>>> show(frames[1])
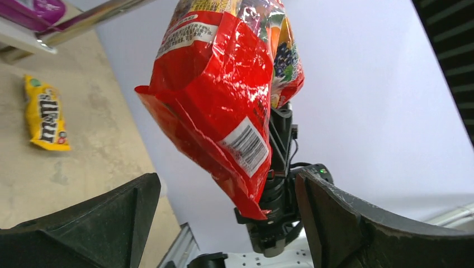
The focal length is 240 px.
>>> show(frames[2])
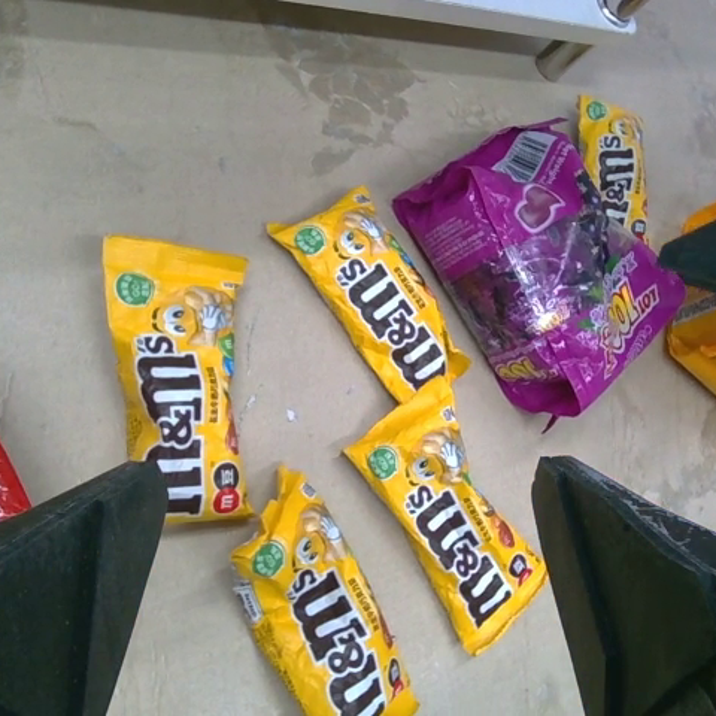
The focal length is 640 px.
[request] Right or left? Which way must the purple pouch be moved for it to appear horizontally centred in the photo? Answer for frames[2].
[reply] left
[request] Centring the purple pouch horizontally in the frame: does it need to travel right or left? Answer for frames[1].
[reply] right
